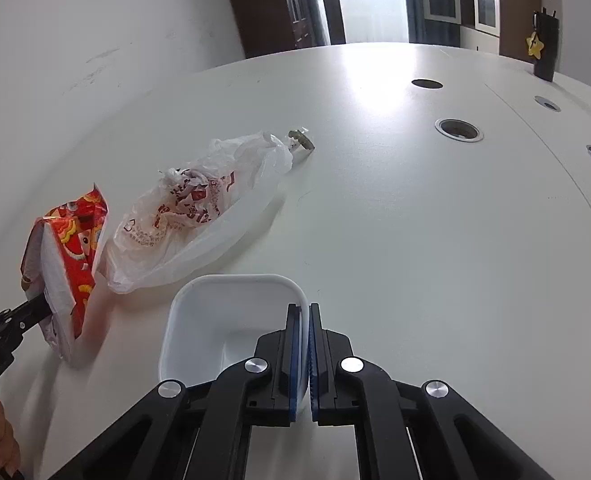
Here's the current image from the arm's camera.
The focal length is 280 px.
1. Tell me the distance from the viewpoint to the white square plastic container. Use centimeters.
Approximately 13.6 cm.
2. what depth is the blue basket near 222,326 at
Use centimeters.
No blue basket visible.
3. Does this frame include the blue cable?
No.
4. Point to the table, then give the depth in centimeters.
437,254, 17.8 cm
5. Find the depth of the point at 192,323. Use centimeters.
Approximately 13.0 cm.
